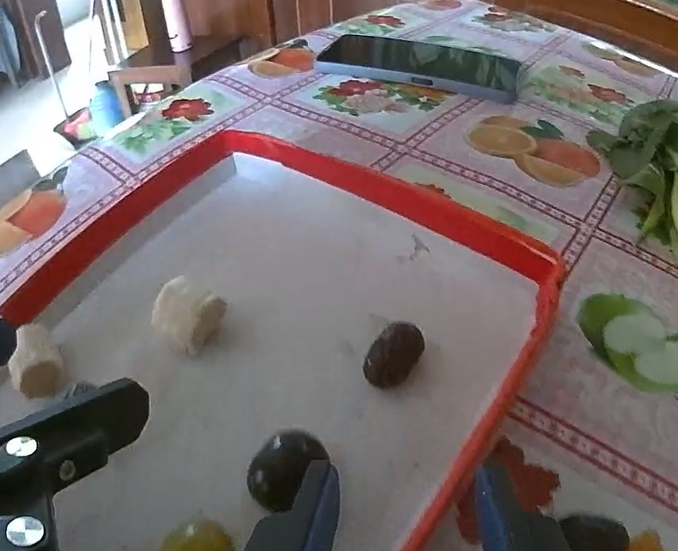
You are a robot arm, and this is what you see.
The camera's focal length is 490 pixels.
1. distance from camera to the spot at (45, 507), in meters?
~0.070 meters.
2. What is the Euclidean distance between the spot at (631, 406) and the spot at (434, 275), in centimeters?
~10.2 centimeters.
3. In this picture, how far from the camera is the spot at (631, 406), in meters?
~0.162 meters.
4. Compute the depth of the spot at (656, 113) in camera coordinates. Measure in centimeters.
~28.0 centimeters.
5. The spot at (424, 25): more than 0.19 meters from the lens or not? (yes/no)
Yes.
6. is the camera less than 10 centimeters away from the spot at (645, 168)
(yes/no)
No.
